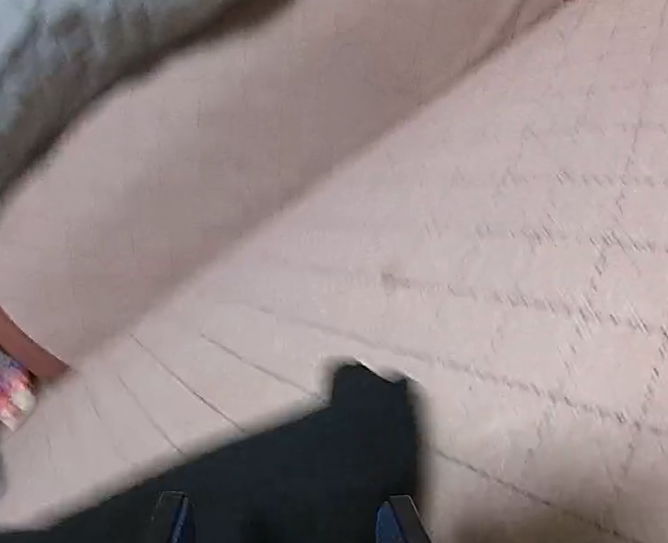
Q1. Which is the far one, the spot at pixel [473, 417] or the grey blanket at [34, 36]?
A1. the grey blanket at [34, 36]

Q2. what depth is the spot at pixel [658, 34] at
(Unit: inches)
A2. approximately 10.3 in

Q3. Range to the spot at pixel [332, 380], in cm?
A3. approximately 24.5 cm

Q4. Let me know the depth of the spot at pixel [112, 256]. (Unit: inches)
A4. approximately 19.6 in

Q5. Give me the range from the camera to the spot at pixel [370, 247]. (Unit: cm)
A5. approximately 31.4 cm

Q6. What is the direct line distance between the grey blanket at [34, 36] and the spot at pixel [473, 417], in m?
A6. approximately 0.415 m

